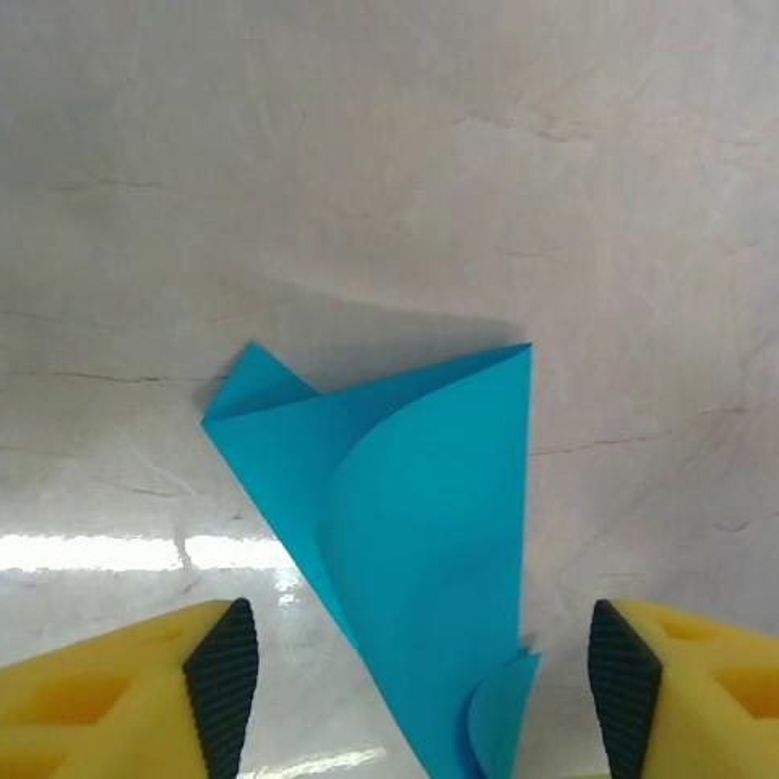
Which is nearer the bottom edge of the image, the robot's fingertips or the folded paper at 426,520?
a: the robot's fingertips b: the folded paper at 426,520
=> a
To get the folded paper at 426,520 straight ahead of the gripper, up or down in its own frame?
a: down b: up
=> a
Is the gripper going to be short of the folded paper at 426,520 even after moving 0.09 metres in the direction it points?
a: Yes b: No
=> b
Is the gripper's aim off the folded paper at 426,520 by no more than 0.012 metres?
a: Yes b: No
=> b
